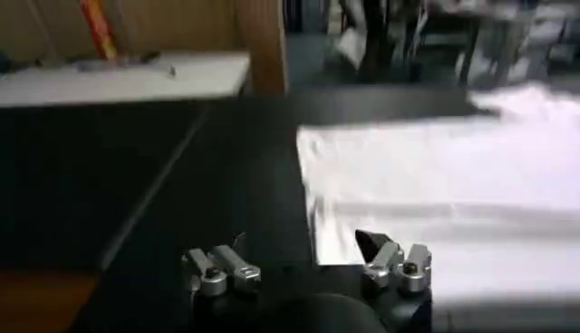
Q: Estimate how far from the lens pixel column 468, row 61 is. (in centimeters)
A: Close to 242.3 centimetres.
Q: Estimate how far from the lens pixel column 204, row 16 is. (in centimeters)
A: Close to 136.7 centimetres.
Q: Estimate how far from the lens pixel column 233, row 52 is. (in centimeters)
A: Close to 117.2 centimetres.
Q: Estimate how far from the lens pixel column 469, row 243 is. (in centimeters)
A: Close to 30.1 centimetres.
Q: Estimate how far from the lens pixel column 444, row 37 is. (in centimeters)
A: Close to 373.2 centimetres.
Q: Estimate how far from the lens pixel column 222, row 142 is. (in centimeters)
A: Close to 52.4 centimetres.
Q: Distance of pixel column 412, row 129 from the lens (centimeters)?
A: Around 51.0 centimetres.
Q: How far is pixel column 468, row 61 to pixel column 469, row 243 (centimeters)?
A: They're about 265.7 centimetres apart.
